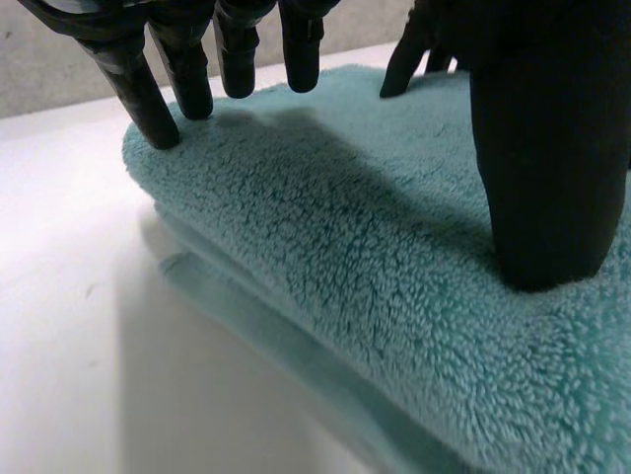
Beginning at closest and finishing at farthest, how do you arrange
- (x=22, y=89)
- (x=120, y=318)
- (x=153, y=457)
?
1. (x=153, y=457)
2. (x=120, y=318)
3. (x=22, y=89)

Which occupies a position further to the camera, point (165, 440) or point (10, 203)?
point (10, 203)

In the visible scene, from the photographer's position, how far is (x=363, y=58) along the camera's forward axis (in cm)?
67.7

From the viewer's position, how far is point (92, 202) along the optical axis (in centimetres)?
30.7

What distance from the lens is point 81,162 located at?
1.197 ft

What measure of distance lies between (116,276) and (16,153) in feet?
0.857

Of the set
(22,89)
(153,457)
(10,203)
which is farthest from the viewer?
(22,89)

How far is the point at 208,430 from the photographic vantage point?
17.2cm

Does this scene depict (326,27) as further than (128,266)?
Yes

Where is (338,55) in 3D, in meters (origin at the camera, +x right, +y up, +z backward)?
(0.041, 0.337, -0.704)

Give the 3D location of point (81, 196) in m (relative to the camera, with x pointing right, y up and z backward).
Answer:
(-0.193, 0.036, -0.315)

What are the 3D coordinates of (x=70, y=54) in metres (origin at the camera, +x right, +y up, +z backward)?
(-0.350, 0.264, -0.546)

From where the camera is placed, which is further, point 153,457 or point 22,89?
point 22,89

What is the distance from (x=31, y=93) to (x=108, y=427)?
0.569m

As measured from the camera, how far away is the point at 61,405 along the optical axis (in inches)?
7.08

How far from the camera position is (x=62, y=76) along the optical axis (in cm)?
55.3

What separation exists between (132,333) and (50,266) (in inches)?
3.55

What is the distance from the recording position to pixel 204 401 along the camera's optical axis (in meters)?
0.182

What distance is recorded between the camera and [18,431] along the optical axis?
6.71 inches

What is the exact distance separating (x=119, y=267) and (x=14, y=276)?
6.4 cm

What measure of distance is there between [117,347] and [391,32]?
2.523 ft

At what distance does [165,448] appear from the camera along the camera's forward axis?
0.165m

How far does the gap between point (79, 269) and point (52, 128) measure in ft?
1.008
